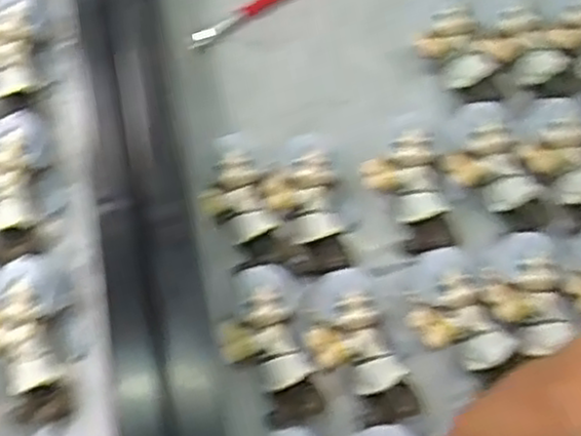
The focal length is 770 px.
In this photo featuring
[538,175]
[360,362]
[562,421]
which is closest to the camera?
[562,421]

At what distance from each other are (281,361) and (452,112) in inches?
5.95

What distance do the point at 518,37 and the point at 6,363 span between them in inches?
11.21

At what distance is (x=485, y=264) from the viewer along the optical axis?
0.355m

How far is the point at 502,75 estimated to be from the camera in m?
0.394

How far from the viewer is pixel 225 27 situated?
1.287 feet

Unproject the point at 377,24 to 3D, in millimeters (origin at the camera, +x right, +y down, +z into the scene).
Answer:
(46, -104, 409)

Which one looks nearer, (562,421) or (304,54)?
(562,421)

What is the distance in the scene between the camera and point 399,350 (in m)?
0.344

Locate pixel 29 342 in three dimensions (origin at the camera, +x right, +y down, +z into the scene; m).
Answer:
(-0.102, 0.048, 0.295)

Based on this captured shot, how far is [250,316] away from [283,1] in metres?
0.178

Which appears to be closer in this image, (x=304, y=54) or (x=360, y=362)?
(x=360, y=362)

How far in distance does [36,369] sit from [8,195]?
3.00 inches

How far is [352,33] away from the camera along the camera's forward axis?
1.332 ft

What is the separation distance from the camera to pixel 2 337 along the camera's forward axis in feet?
0.966

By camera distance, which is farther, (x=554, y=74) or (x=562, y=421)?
(x=554, y=74)

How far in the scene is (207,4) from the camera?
398 millimetres

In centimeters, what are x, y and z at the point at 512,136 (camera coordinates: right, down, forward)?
(10.0, -3.8, 36.3)

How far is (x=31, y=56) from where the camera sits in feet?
1.096

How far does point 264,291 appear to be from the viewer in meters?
0.329

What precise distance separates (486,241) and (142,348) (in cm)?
16.4

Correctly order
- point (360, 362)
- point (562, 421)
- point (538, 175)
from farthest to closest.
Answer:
1. point (538, 175)
2. point (360, 362)
3. point (562, 421)

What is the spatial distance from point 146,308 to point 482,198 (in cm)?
16.4
